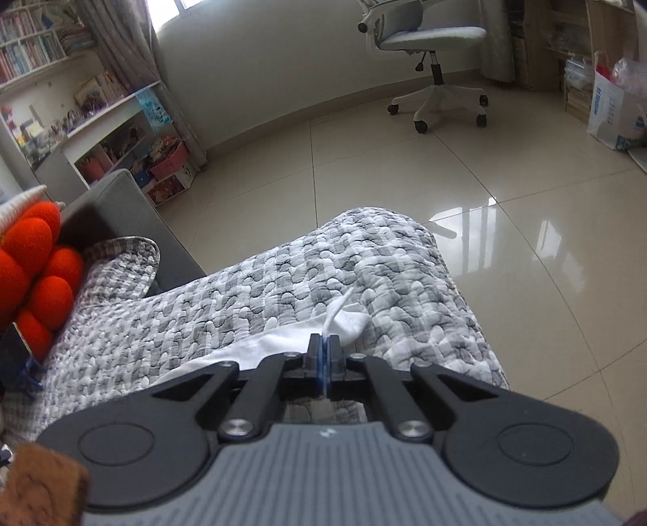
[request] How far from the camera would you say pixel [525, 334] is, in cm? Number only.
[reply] 53.5
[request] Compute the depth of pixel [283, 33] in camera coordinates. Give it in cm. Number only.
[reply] 141.4
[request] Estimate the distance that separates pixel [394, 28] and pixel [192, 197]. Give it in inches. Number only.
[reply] 56.5
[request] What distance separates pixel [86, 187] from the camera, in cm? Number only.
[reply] 89.7
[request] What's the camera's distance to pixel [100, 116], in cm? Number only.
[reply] 93.0
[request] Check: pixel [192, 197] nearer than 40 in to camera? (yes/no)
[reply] no
